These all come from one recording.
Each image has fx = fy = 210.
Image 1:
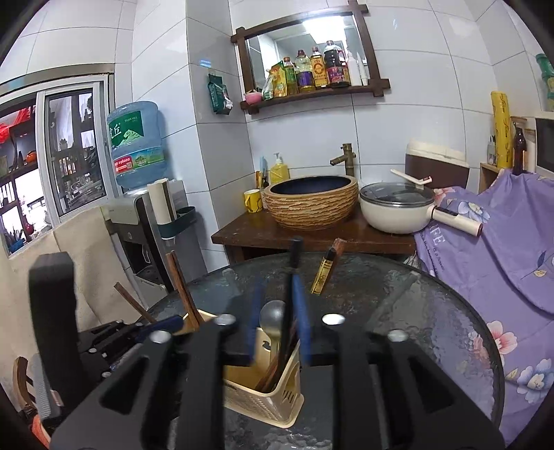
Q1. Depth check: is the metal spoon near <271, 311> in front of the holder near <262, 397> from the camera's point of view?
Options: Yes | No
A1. No

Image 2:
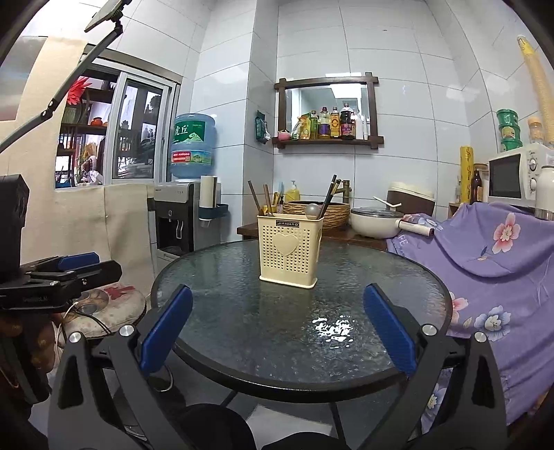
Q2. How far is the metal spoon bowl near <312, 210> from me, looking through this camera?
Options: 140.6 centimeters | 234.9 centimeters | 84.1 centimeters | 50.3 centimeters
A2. 50.3 centimeters

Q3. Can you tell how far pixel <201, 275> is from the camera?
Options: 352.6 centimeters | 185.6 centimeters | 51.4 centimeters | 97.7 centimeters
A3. 51.4 centimeters

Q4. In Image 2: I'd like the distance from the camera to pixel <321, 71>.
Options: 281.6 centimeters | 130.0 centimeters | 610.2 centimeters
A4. 130.0 centimeters

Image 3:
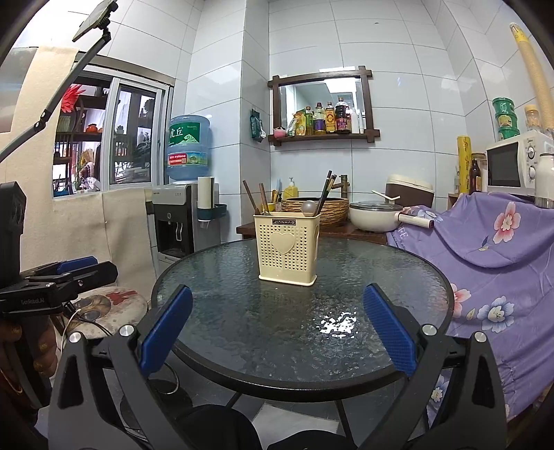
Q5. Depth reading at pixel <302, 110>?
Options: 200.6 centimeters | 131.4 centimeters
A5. 131.4 centimeters

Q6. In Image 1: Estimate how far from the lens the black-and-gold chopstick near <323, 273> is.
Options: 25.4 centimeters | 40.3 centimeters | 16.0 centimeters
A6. 16.0 centimeters

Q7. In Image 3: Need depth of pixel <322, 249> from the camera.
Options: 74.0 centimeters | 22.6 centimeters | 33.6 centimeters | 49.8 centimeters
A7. 74.0 centimeters

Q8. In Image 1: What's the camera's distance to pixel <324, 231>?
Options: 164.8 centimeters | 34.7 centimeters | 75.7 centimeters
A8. 75.7 centimeters

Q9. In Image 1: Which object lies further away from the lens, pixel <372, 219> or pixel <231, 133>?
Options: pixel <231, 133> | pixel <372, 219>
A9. pixel <231, 133>

